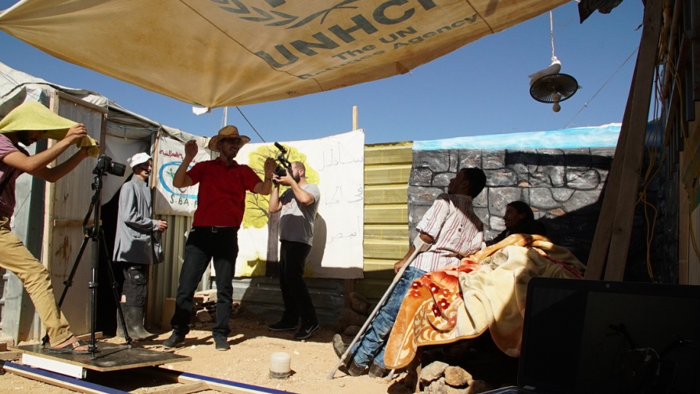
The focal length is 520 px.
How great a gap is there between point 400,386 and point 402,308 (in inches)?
21.5

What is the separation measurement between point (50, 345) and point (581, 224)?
185 inches

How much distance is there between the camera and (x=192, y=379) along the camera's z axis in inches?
136

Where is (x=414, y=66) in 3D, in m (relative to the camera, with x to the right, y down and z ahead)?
(0.52, -1.04, 4.10)

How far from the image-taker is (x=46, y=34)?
3392 mm

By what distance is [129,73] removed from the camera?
413 centimetres

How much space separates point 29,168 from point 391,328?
107 inches

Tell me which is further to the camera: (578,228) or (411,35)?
(578,228)

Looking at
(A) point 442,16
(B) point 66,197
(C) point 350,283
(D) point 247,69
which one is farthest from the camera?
(C) point 350,283

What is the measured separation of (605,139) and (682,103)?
118 inches

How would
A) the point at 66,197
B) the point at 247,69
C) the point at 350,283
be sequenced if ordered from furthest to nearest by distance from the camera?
the point at 350,283 → the point at 66,197 → the point at 247,69

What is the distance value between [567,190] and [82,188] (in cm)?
491

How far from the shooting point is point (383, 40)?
367 centimetres

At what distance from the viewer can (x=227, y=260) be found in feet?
16.2

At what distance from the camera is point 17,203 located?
187 inches

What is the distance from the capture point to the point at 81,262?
16.9ft

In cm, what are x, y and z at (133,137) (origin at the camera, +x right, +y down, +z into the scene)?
(-252, -69, 596)

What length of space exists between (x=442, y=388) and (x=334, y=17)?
2.51 meters

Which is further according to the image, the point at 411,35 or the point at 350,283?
the point at 350,283

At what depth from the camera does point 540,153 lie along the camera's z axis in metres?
5.39

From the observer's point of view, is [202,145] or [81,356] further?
[202,145]

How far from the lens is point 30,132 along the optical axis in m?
3.61

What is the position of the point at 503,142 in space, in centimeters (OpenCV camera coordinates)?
(165, -59, 556)
